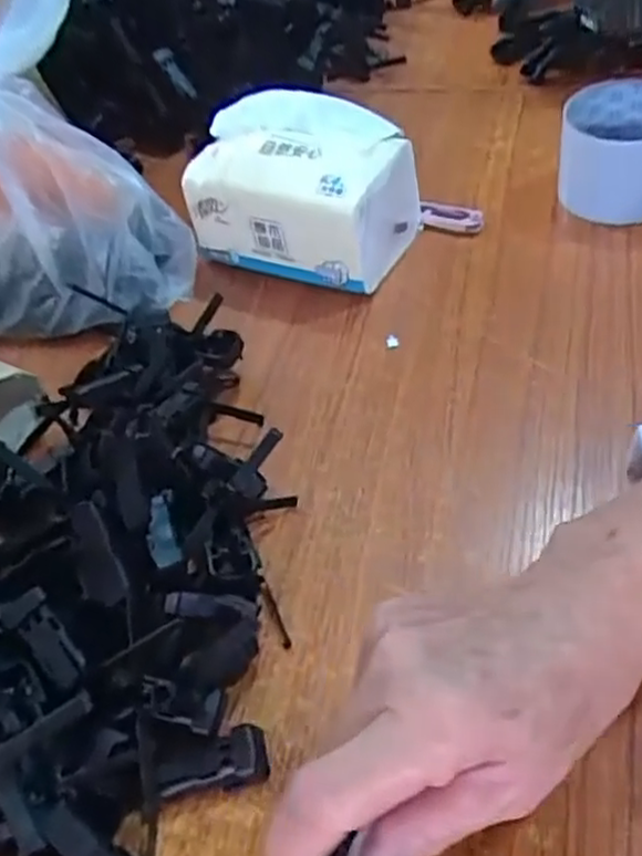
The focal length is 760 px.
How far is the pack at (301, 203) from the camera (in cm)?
52.1
